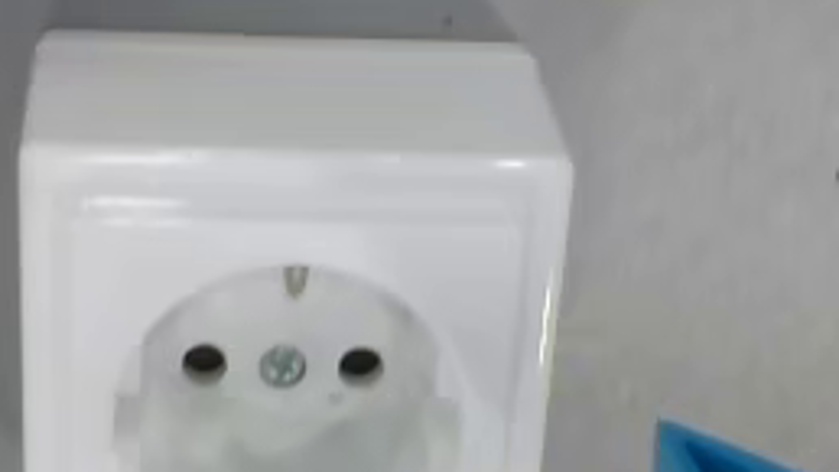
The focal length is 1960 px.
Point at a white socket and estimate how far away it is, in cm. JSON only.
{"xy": [291, 245], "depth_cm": 21.5}
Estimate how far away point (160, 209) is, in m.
0.21
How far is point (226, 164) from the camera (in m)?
0.21
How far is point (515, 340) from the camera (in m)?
0.22
